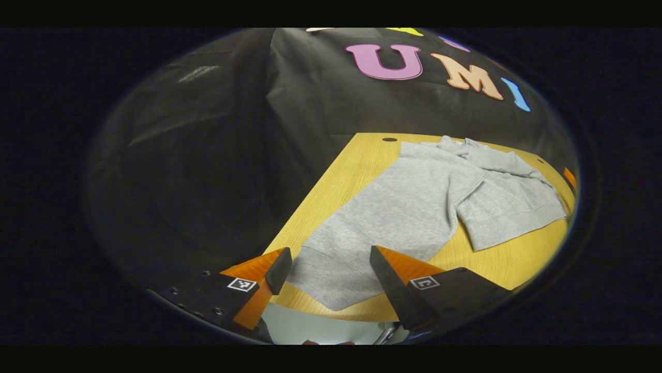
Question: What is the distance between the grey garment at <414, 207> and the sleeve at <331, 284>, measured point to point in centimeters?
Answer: 15.6 cm

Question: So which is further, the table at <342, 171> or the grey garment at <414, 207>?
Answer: the table

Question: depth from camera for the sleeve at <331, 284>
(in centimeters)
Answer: 12.9 cm

